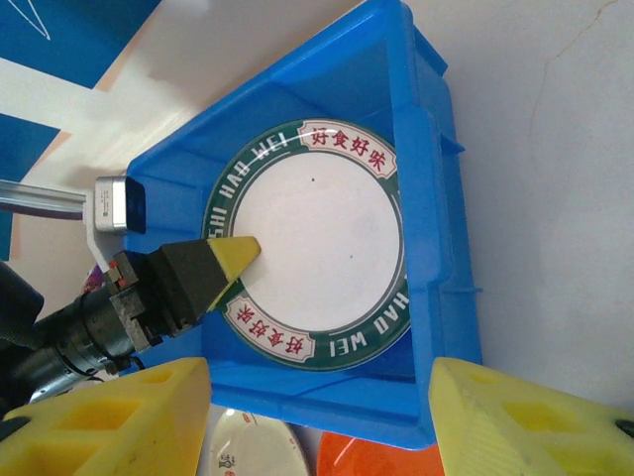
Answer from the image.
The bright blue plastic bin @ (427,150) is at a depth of 0.19 m.
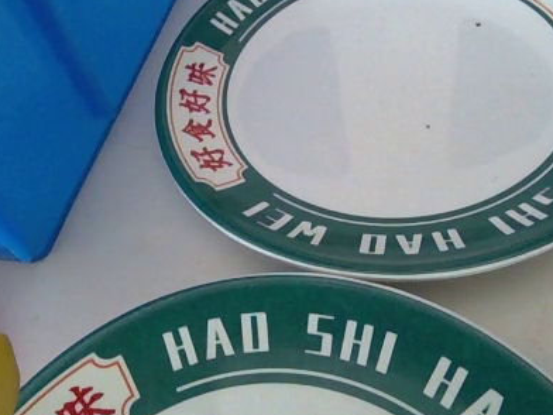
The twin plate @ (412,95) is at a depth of 0.21 m.
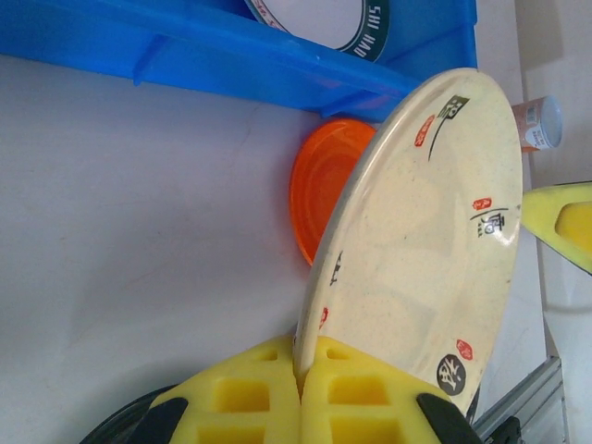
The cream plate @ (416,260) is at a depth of 0.14 m.
